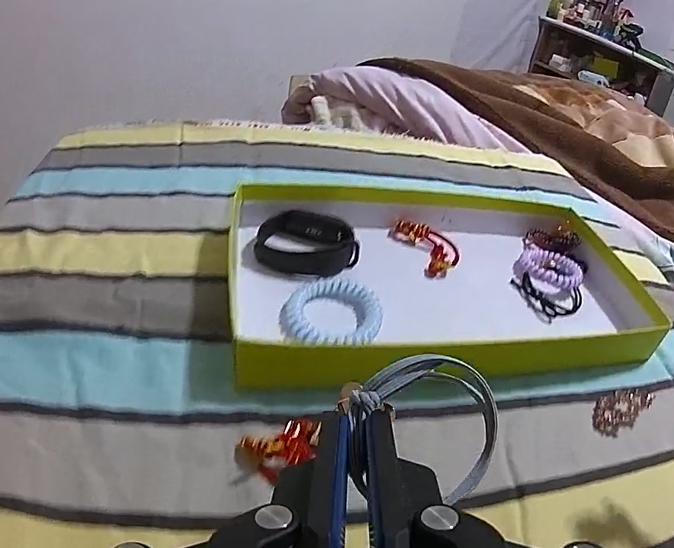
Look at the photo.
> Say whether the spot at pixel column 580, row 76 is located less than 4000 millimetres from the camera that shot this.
Yep
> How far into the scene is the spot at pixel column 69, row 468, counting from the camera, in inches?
Approximately 6.6 inches
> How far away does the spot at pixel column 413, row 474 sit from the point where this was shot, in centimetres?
Approximately 9.2 centimetres
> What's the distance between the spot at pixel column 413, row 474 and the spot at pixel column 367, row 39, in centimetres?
Approximately 169.8 centimetres
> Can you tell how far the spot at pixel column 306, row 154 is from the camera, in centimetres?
Approximately 43.8 centimetres
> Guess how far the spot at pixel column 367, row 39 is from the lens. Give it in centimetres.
Approximately 153.7 centimetres
